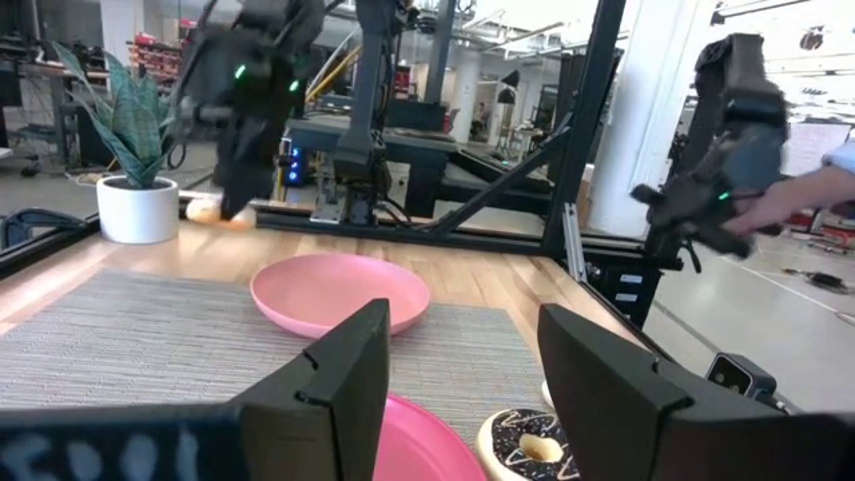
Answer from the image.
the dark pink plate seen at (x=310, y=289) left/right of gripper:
left
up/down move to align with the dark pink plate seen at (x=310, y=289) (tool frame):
down by 0.167 metres
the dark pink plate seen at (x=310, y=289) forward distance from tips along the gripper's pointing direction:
0.362 metres
